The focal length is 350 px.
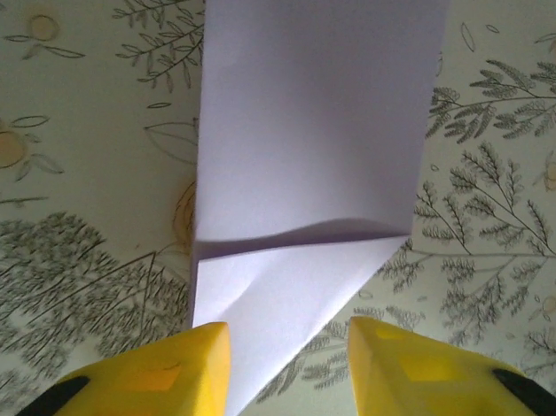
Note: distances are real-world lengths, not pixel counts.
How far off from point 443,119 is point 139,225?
13.5cm

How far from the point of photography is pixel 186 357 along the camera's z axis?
7.1 centimetres

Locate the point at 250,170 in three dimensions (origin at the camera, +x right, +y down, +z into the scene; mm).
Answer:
(-9, -13, 120)

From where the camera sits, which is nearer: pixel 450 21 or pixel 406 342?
pixel 406 342

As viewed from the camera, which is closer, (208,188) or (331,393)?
(208,188)

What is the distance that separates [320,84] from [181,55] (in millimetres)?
52

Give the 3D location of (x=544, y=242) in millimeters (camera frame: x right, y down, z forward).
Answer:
(136, 17, 172)

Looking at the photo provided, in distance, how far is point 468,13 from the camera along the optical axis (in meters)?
0.149

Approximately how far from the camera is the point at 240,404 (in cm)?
14.0

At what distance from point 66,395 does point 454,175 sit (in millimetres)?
159

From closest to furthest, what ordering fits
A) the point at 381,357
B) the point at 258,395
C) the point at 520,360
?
the point at 381,357
the point at 258,395
the point at 520,360

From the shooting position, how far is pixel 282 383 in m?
0.148

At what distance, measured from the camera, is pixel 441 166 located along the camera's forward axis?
154mm

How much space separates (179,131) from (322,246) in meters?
0.070

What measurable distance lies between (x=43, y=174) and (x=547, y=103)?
21.9 centimetres

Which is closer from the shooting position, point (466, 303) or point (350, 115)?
point (350, 115)

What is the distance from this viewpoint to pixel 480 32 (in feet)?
0.495

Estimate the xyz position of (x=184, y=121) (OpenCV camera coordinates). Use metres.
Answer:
(-0.035, -0.032, 0.128)

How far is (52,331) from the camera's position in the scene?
0.125 metres

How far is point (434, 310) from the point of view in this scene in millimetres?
161

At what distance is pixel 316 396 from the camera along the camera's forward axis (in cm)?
15.2

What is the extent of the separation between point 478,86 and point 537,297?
113 mm

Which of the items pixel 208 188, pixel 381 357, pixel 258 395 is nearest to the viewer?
pixel 381 357
